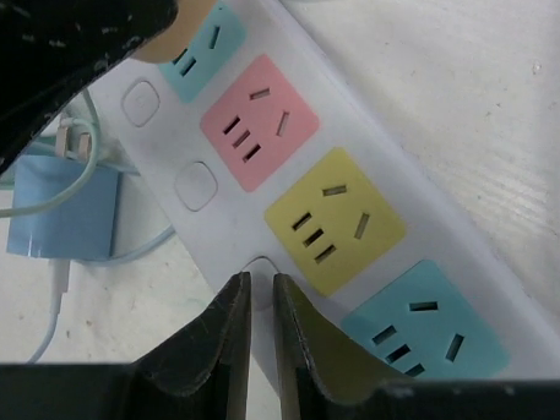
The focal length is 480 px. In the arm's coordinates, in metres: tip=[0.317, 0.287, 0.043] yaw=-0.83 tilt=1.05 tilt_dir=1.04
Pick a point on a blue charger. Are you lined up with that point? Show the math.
Blue charger: pixel (61, 227)
Spot straight below the gripper: (267, 285)
Gap right in the picture ≈ -0.097 m
Gap up in the picture ≈ 0.023 m
Picture right, in the arm's axes = (cos(yaw), sin(yaw)) = (cos(-0.83), sin(-0.83)) = (0.675, -0.738)
Picture up, in the arm's axes = (-sin(yaw), cos(yaw)) = (0.738, 0.675)
Move = gap right × picture right + gap up × picture up = -0.097 × (0.675, -0.738) + 0.023 × (0.738, 0.675) = (-0.049, 0.087) m
Target = tip + move = (0.317, 0.287) + (-0.049, 0.087) = (0.268, 0.374) m
Distance to move = √((-0.049)² + 0.087²) = 0.100 m
Lined up (within 0.02 m)? 0.100 ≥ 0.02, so no
